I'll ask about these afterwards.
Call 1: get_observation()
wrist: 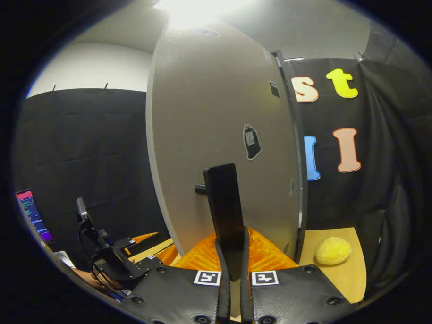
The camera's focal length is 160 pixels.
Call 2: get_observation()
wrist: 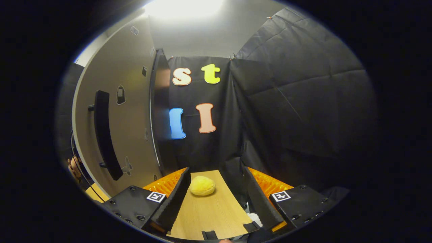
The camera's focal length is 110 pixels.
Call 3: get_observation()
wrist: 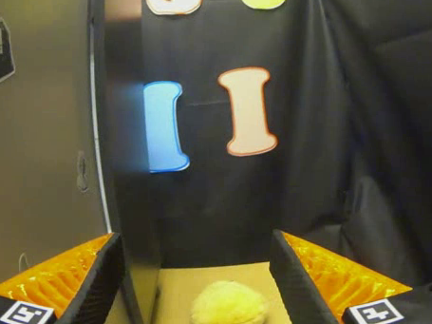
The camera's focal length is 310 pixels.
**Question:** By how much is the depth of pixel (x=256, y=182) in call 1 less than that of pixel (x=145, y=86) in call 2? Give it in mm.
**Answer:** 95

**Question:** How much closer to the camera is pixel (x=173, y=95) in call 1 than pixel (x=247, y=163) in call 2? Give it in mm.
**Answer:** 805

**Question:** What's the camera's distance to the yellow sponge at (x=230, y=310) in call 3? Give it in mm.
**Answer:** 533

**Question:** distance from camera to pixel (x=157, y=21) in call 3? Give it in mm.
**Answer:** 826

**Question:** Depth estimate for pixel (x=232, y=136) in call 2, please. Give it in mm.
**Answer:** 1036

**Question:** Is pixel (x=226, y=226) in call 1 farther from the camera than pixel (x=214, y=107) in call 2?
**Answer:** No

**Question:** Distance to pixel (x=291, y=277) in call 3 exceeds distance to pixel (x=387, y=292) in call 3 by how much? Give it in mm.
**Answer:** 30

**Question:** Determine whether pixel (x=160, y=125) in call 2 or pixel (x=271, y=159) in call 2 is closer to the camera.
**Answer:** pixel (x=160, y=125) in call 2

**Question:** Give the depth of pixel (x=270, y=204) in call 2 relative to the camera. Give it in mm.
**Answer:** 56

